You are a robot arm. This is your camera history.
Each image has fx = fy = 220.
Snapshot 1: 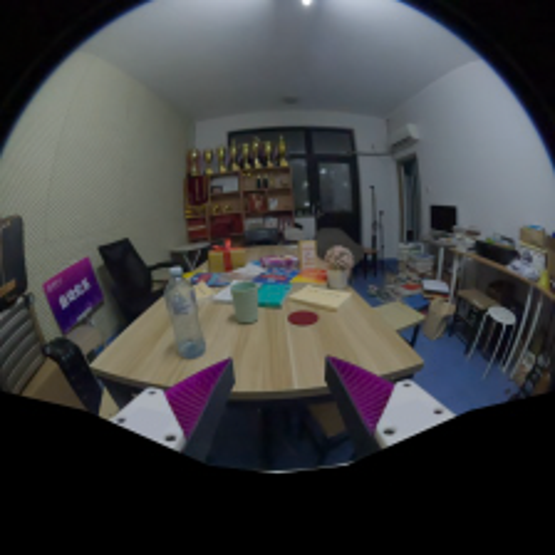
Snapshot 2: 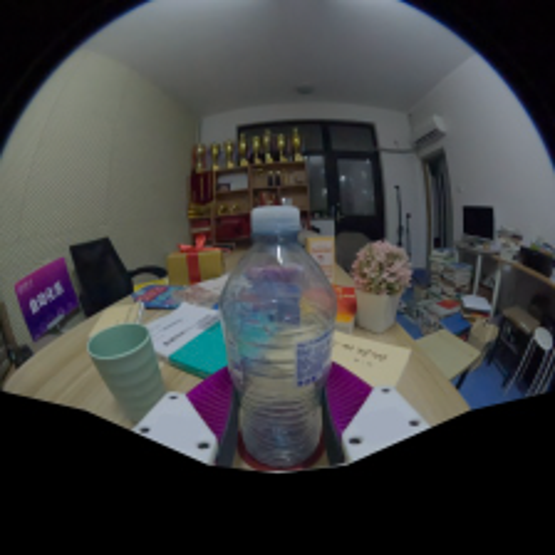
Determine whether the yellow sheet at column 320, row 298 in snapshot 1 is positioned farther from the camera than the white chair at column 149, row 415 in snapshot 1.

Yes

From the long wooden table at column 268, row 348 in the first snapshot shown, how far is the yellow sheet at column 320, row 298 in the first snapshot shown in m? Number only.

0.32

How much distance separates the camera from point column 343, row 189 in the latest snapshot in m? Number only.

3.23

